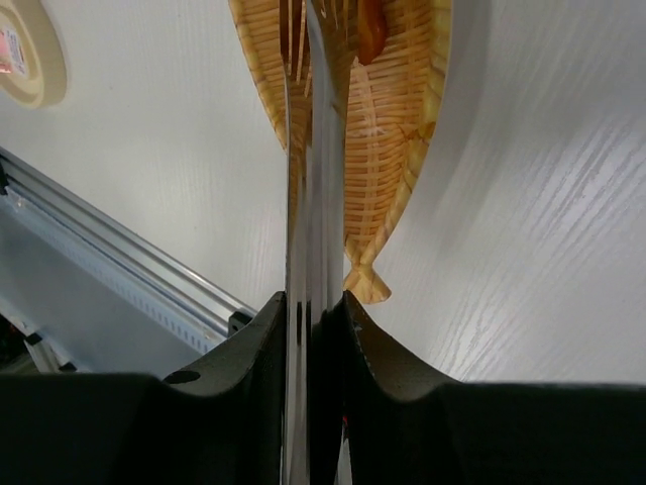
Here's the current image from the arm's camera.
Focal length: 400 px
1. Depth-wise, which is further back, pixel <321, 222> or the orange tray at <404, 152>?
the orange tray at <404, 152>
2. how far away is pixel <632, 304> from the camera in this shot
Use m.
0.19 m
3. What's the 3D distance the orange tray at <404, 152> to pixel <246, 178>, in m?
0.15 m
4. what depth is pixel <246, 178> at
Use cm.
29 cm
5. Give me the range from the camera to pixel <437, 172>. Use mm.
212 mm
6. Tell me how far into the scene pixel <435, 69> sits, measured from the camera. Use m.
0.15 m
